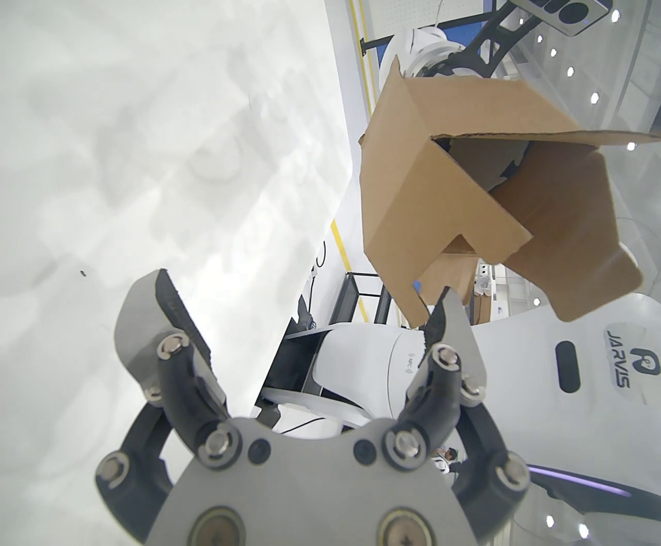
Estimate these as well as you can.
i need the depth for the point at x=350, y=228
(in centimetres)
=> 241.8 cm.
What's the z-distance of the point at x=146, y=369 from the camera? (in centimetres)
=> 7.9 cm.
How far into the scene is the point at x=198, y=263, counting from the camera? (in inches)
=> 10.1 in.
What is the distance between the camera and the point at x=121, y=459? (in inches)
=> 2.4 in.
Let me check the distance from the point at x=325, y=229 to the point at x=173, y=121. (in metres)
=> 0.381 m.
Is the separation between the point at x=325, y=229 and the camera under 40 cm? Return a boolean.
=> False
